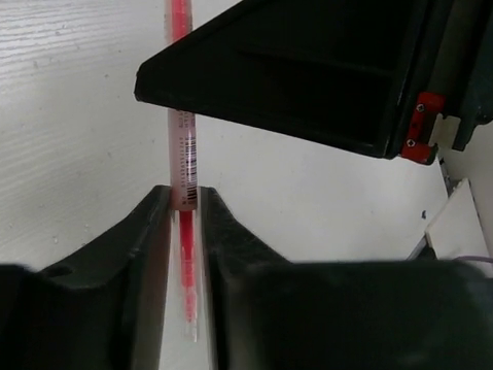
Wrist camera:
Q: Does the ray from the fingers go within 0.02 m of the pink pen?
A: No.
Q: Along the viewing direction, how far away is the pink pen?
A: 0.136 m.
